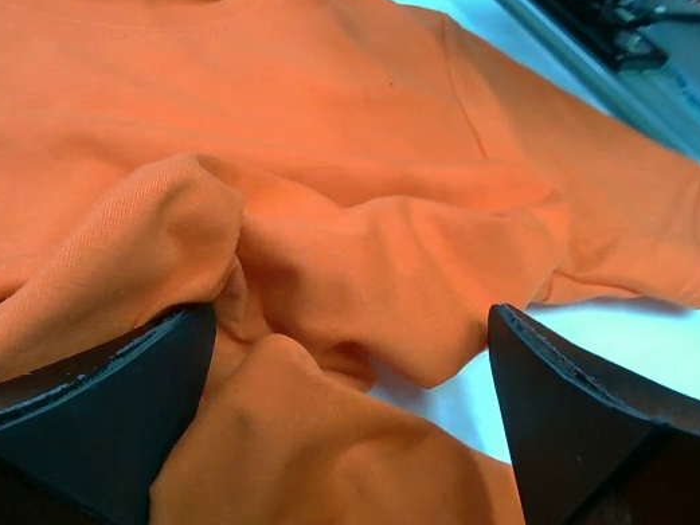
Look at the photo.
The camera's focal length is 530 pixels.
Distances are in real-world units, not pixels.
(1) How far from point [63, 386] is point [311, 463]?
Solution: around 63 mm
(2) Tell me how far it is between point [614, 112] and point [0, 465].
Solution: around 367 mm
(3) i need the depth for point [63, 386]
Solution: around 87 mm
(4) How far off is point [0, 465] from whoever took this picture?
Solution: around 67 mm
